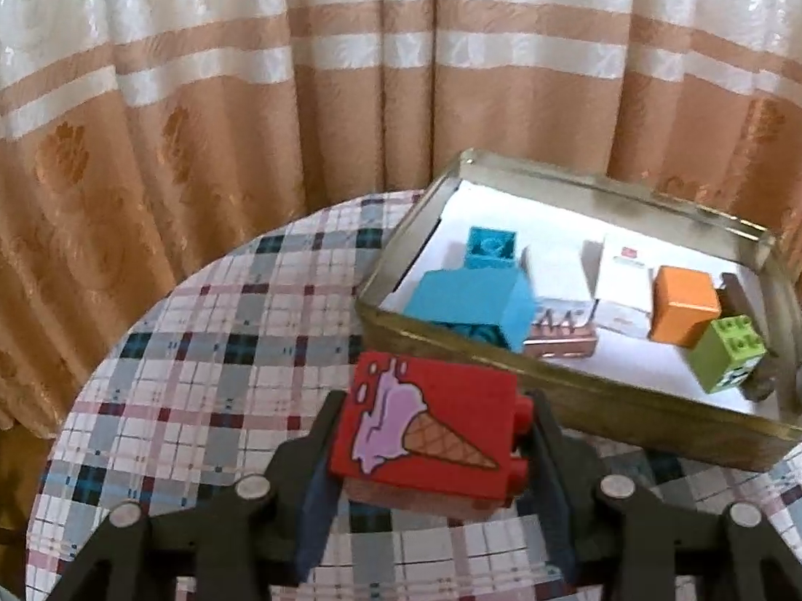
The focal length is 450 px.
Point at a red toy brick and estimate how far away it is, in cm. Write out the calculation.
Location: (424, 437)
Opposite edges: (339, 421), (512, 449)
Size in the image = √((512 - 339)² + (449 - 421)²) = 175 px
Actual size ≈ 3.8 cm
Depth = focal length × actual size / size in the image = 450 × 3.8 / 175 = 9.8 cm
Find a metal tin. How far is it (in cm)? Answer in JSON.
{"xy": [594, 404], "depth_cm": 21.7}
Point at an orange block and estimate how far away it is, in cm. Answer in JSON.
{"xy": [687, 303], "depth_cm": 24.9}
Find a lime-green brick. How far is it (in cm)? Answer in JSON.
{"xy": [731, 349], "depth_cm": 22.2}
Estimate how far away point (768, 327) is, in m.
0.277
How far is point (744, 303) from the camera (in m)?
0.264
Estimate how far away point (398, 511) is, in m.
0.203
